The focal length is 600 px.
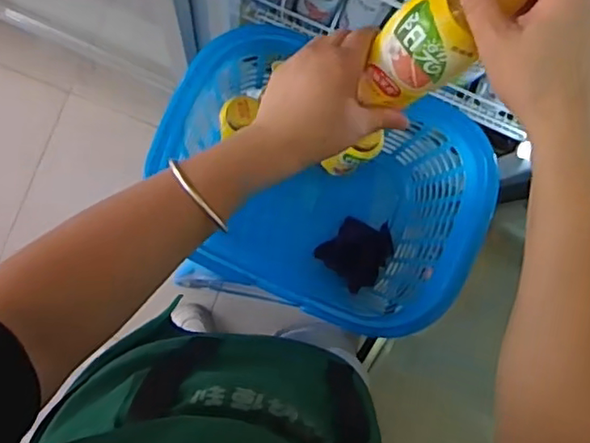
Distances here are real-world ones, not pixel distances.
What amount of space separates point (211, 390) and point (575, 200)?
1.018 feet

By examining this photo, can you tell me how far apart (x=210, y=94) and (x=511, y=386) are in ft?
1.743

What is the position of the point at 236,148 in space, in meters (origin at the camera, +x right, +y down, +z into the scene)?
(-0.041, -0.051, 0.420)

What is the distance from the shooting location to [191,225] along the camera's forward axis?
0.413m

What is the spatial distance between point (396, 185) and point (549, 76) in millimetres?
648

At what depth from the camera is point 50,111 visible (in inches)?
57.50

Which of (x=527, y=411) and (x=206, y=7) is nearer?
(x=527, y=411)

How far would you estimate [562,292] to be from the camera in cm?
36.8

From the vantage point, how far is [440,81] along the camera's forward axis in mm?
439

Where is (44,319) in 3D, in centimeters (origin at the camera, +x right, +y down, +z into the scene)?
(-15.3, 6.0, 36.4)

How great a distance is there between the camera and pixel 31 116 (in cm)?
147.6

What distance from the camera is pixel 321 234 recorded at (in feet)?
3.270

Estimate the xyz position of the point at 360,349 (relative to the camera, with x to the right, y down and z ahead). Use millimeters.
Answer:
(144, 284, 1325)

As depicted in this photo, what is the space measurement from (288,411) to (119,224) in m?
0.216

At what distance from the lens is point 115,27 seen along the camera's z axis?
1355 mm

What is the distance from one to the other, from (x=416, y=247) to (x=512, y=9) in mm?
611

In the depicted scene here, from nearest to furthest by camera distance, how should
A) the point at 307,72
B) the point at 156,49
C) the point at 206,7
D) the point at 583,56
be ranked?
the point at 583,56
the point at 307,72
the point at 206,7
the point at 156,49

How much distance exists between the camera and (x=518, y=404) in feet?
1.251

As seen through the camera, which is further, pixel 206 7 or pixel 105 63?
pixel 105 63

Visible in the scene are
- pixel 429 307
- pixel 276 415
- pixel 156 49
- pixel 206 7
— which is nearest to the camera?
pixel 276 415

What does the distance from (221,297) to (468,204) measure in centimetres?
79.6

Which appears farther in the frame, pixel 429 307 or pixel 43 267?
pixel 429 307

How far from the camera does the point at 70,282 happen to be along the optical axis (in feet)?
1.221
